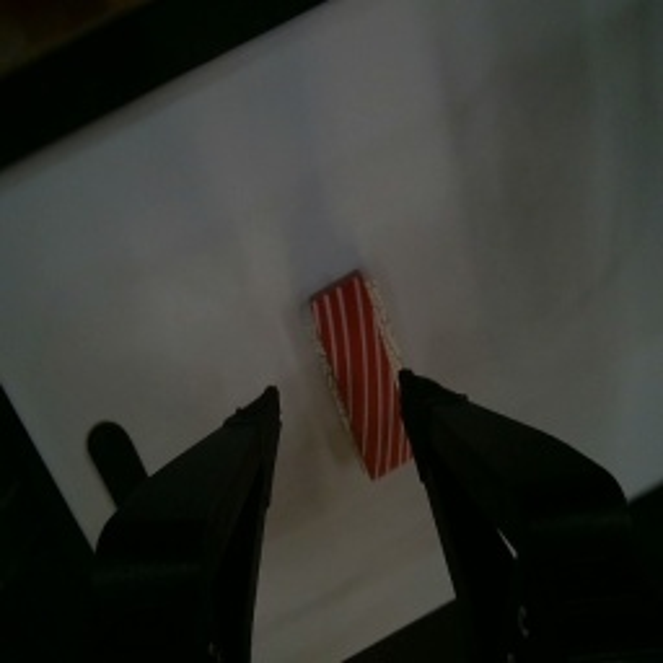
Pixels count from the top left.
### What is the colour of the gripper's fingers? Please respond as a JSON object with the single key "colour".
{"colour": "black"}

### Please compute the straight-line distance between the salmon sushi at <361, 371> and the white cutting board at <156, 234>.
Approximately 0.113 metres

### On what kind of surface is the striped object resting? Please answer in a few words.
A flat, white board-like surface

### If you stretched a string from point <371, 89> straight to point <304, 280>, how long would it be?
Approximately 0.077 metres

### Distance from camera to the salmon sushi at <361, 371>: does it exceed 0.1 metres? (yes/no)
Yes

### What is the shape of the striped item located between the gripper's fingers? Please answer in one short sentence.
The striped item is an elongated, roughly rectangular block.

